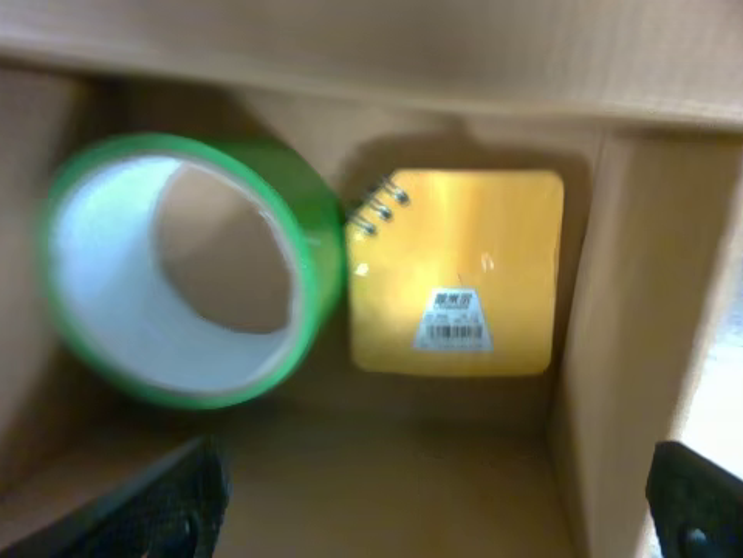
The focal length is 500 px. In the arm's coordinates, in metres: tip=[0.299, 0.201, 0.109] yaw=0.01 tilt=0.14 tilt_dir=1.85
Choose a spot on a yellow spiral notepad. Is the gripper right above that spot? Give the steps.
Yellow spiral notepad: at (452, 231)
Where the gripper would land: (451, 293)
Offset right in the image ≈ 0.000 m
Offset up in the image ≈ 0.024 m
Image right, in the arm's axes = (cos(yaw), sin(yaw)) = (cos(0.01), sin(0.01)) = (1.000, 0.010)
Image up, in the arm's axes = (-sin(yaw), cos(yaw)) = (-0.010, 1.000)
Move = offset right * image right + offset up * image up = 0.000 * (1.000, 0.010) + 0.024 * (-0.010, 1.000) = (0.000, 0.024) m
Goal = tip + move = (0.299, 0.201) + (0.000, 0.024) = (0.299, 0.225) m
Distance to move = sqrt(0.000^2 + 0.024^2) = 0.024 m
Lined up (within 0.02 m)? 0.024 >= 0.02, so no
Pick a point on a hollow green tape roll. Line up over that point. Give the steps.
Hollow green tape roll: at (188, 363)
Where the gripper would land: (451, 293)
Offset right in the image ≈ -0.096 m
Offset up in the image ≈ -0.023 m
Image right, in the arm's axes = (cos(yaw), sin(yaw)) = (cos(0.01), sin(0.01)) = (1.000, 0.010)
Image up, in the arm's axes = (-sin(yaw), cos(yaw)) = (-0.010, 1.000)
Move = offset right * image right + offset up * image up = -0.096 * (1.000, 0.010) + (-0.023) * (-0.010, 1.000) = (-0.096, -0.024) m
Goal = tip + move = (0.299, 0.201) + (-0.096, -0.024) = (0.203, 0.177) m
Distance to move = sqrt((-0.096)^2 + (-0.024)^2) = 0.099 m
Lined up to begin with (within 0.02 m)? 0.099 >= 0.02, so no
